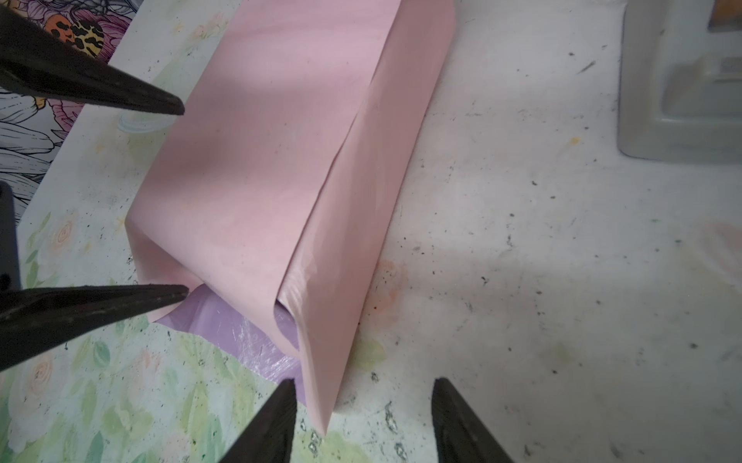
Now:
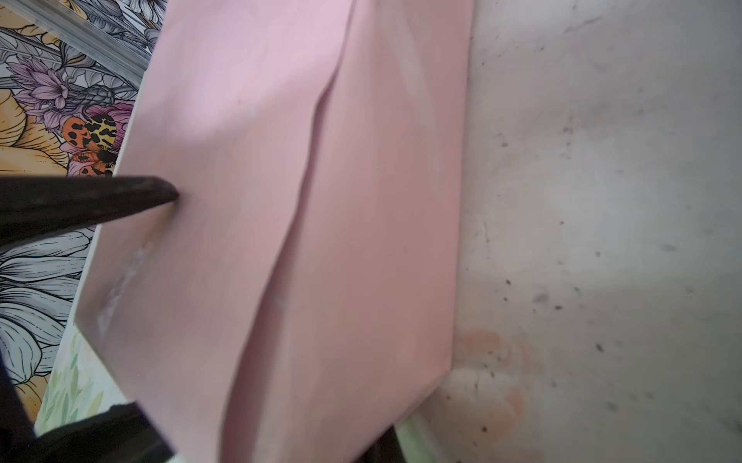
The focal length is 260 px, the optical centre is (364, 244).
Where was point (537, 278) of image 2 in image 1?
[418, 238]
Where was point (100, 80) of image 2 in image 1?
out of view
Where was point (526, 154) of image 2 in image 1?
[430, 174]
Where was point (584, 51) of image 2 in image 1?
[470, 129]
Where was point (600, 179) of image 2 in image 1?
[456, 196]
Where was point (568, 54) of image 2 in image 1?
[463, 128]
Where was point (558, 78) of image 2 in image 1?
[455, 139]
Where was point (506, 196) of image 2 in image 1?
[415, 194]
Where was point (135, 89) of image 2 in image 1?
[131, 7]
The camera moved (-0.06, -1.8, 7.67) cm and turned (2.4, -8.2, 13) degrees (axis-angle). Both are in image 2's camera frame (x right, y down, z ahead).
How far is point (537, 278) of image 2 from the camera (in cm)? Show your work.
Same point in image 1: (418, 238)
Lens distortion: small
Corrected for the turn = (418, 238) rotated by (-2.4, 8.2, -13) degrees = (456, 232)
Disparity in x = 456 - 537 = -81 px
Pixels from centre = 456 - 364 = 92 px
Depth = (focal length · move right - pixels from centre · move ahead) / disparity = (260 · (-0.06) - 92 · 7.67) / (-81) = (-15.6 - 705.64) / (-81) = -721.24 / (-81) = 8.9 cm
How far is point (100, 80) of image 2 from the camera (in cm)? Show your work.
Same point in image 1: out of view, so can't triangulate
Depth ≈ 53.6 cm
